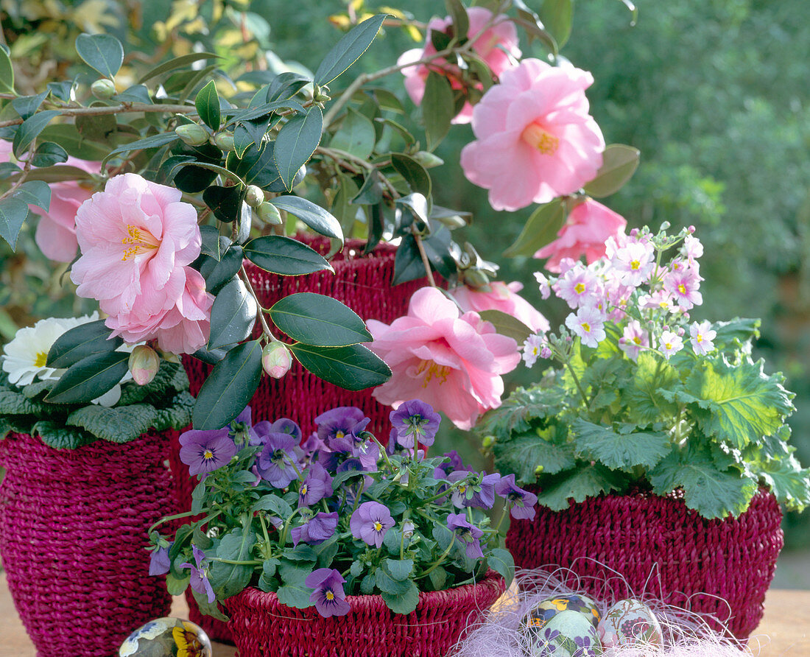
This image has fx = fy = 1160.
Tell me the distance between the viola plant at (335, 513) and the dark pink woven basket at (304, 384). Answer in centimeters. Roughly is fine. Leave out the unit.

13

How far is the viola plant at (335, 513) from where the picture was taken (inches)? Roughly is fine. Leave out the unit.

27

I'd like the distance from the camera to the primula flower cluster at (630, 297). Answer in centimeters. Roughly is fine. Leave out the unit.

78

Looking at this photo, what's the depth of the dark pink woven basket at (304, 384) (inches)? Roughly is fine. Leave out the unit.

31

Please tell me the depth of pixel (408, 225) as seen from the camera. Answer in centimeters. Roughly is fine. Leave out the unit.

78

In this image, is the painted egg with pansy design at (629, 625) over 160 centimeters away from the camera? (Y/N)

N

